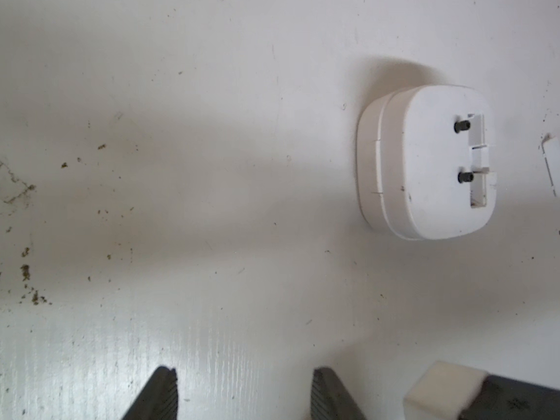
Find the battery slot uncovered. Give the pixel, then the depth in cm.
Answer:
(479,191), 23.2 cm

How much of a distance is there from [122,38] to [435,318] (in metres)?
0.276

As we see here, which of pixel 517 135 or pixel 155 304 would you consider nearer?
pixel 155 304

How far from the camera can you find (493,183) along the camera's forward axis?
0.769ft

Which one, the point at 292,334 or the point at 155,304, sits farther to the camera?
the point at 292,334

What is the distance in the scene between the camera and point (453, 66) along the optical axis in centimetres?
26.7

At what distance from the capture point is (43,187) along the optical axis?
13.4 cm

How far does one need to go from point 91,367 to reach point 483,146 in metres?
0.263

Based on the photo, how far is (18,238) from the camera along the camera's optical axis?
130mm

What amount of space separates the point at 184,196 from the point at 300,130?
0.080 m

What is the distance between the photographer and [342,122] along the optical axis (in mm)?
215

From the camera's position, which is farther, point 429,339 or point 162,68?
point 429,339

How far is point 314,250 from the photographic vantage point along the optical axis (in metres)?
0.209

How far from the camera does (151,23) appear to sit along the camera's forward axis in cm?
15.3

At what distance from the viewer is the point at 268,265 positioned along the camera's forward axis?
193 millimetres

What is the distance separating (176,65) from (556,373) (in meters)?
0.453

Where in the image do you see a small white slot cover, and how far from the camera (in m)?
[556,165], 0.352 m

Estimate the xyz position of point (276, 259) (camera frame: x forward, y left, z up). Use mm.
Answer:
(196, 3, -27)

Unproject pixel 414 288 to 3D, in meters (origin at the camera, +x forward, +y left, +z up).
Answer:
(0.257, -0.097, -0.054)
